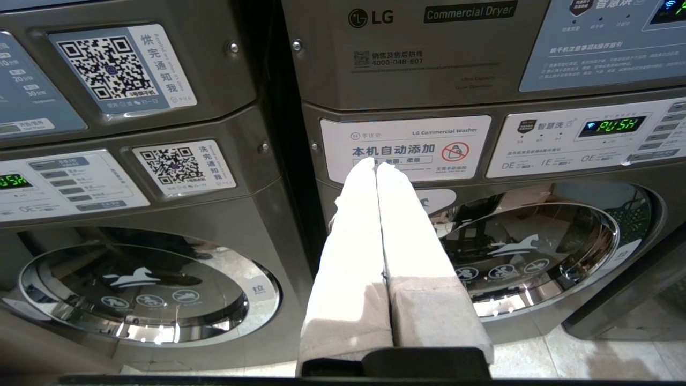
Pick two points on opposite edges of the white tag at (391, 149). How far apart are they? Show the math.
True size ≈ 18.9 cm
Edges: (325, 151), (482, 147)
Size in the image = √((482 - 325)² + (151 - 147)²) = 157 px
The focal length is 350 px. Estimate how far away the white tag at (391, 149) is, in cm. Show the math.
Depth = focal length × true size / size in the image = 350 × 18.9 / 157 = 42.1 cm
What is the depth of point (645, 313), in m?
0.917
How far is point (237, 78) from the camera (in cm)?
36.2
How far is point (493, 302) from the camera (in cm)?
82.5
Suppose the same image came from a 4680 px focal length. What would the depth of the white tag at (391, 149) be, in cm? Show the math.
Depth = focal length × true size / size in the image = 4680 × 18.9 / 157 = 563.4 cm
